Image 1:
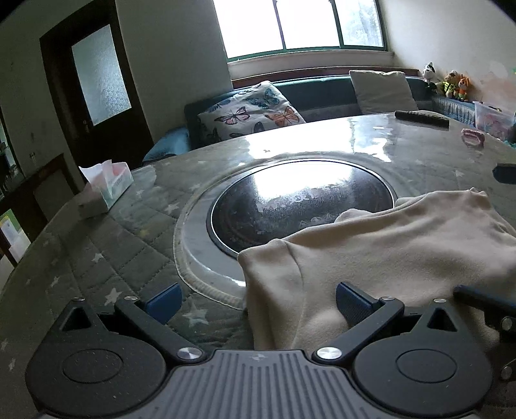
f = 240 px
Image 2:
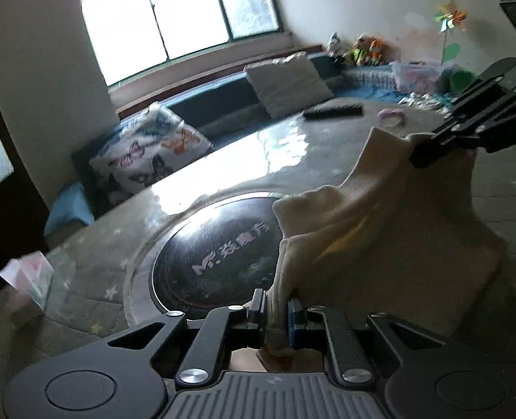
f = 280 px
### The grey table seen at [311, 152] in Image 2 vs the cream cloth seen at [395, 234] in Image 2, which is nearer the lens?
the cream cloth

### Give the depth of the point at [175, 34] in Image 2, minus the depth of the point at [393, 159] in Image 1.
194.4 cm

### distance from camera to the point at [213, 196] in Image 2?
approximately 48.0 cm

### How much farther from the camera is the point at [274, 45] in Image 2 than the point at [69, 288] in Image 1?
247.2 cm

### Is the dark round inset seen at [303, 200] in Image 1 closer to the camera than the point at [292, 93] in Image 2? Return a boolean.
true

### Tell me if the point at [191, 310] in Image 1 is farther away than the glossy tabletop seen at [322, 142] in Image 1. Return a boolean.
false

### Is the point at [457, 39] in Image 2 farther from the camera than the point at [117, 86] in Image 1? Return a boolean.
false

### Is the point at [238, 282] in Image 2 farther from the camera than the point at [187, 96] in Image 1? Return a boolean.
false

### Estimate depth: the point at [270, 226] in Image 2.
approximately 36.8 cm

